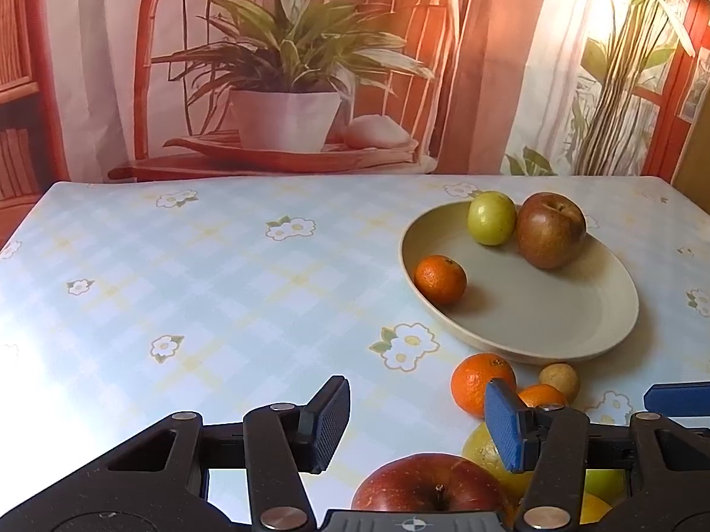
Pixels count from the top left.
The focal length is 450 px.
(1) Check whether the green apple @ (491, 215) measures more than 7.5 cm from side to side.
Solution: no
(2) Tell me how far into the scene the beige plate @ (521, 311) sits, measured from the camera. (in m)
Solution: The depth is 0.335 m.
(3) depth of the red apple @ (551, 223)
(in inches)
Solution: Estimated at 13.7 in.
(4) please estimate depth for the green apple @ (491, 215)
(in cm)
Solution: Maybe 37.3 cm.
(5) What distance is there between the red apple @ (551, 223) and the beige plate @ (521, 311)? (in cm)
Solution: Around 7.6 cm.
